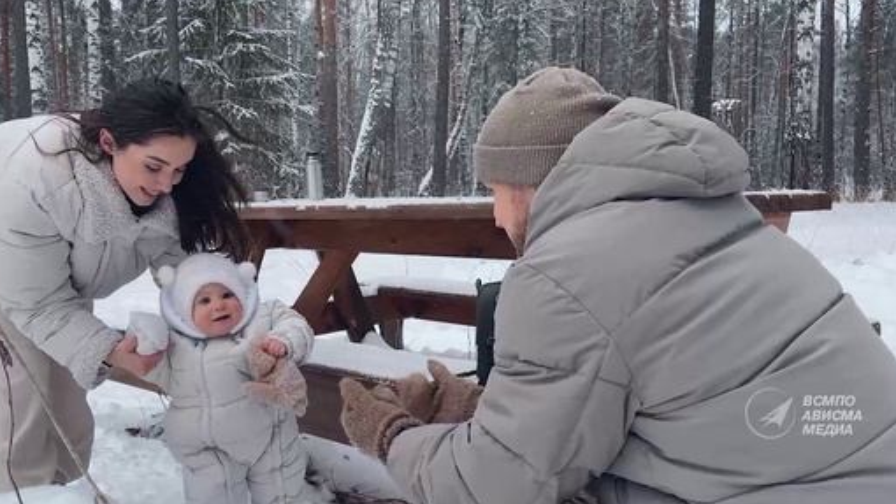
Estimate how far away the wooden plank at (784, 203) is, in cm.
261.3
